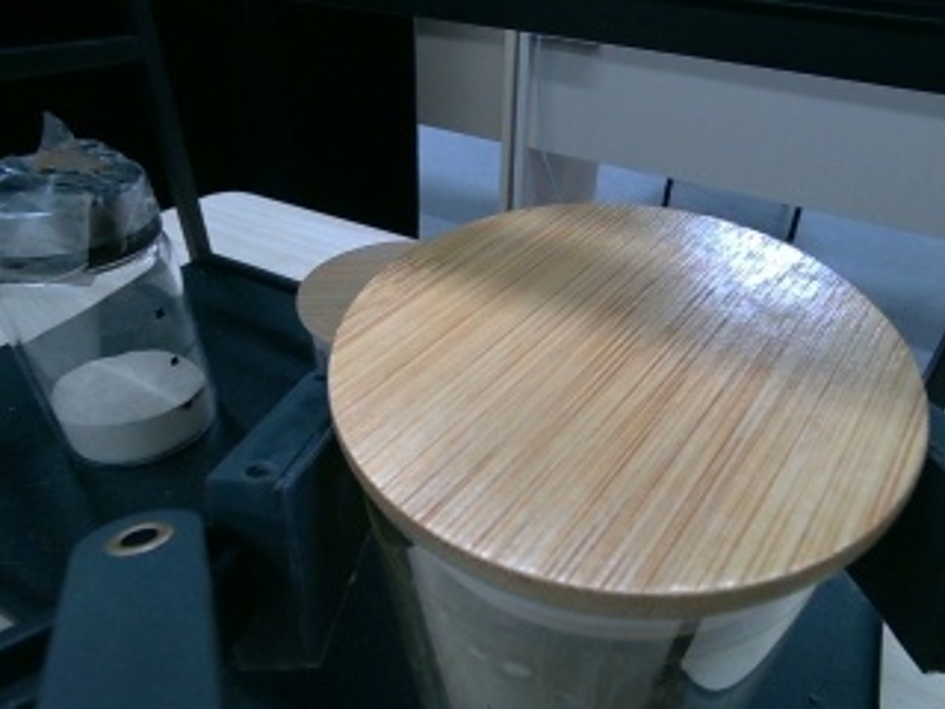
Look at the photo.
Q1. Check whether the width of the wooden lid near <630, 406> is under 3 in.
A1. Yes

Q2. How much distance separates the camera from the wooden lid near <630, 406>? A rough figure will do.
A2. I'd say 6 cm.

